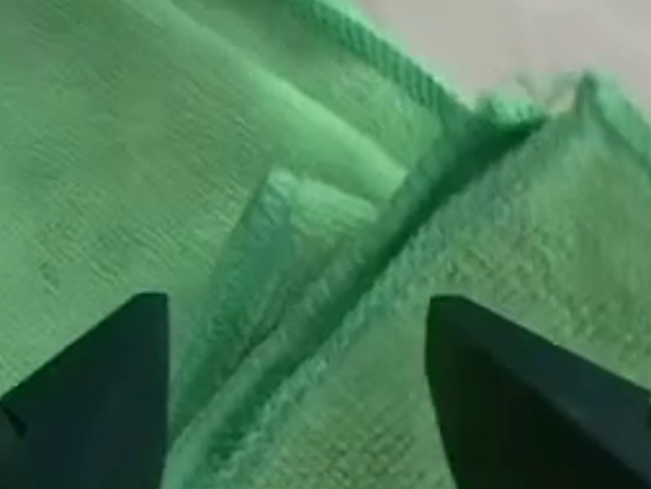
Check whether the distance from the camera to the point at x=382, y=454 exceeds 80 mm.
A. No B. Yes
B
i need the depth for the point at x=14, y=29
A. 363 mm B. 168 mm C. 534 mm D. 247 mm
B
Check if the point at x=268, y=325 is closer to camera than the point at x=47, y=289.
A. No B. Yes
B
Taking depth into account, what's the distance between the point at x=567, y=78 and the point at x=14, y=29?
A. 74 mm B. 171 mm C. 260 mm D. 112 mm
D
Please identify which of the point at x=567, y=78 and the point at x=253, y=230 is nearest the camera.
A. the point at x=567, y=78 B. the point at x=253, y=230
B
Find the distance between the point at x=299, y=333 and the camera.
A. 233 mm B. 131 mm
B
